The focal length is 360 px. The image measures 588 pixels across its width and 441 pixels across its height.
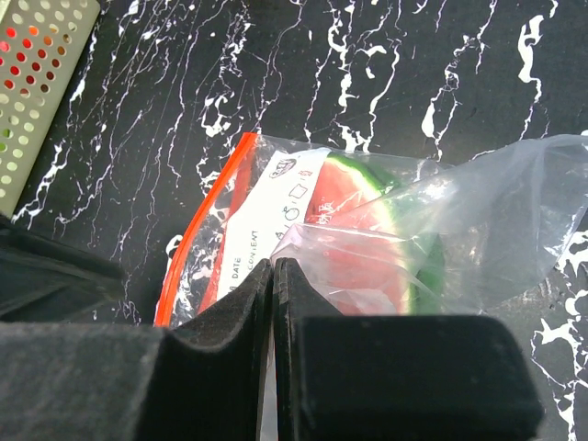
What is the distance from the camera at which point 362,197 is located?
0.693 feet

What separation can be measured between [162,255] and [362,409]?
0.31m

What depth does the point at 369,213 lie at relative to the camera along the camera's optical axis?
21.1 cm

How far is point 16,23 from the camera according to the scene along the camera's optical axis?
0.34m

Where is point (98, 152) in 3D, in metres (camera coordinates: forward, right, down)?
(0.363, -0.199, -0.073)

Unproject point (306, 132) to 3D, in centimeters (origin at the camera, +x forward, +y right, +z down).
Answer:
(29.3, 1.0, -7.4)

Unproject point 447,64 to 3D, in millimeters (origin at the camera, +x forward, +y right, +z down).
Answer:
(267, 114, -119)

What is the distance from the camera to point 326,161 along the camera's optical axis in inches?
8.65

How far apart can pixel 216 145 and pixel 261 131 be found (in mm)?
43

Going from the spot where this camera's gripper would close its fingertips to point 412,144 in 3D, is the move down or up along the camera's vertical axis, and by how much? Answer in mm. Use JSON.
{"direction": "up", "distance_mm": 75}

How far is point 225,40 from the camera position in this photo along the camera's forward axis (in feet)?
1.12

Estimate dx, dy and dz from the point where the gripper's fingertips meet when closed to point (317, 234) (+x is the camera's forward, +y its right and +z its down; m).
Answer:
(0.056, 0.021, -0.011)

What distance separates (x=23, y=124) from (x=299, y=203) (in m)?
0.33

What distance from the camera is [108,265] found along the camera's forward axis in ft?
0.87

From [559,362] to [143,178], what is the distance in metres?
0.34

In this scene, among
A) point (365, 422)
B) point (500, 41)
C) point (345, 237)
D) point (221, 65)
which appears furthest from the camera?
point (221, 65)

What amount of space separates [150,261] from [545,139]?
0.31 m

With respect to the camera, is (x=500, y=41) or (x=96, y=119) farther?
(x=96, y=119)

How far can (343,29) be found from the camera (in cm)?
30.3

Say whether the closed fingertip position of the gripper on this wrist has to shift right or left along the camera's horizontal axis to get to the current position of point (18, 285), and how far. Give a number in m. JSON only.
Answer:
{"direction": "left", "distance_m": 0.154}

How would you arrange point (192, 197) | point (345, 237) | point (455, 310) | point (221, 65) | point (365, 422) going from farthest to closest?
point (221, 65), point (192, 197), point (455, 310), point (345, 237), point (365, 422)

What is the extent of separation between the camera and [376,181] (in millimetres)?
214

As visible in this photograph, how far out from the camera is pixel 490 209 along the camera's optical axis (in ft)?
0.77

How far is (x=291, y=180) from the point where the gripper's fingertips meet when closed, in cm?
8.3

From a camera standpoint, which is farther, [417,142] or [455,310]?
[417,142]

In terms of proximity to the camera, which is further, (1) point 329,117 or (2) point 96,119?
(2) point 96,119

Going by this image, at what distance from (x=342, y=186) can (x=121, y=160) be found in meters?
0.24
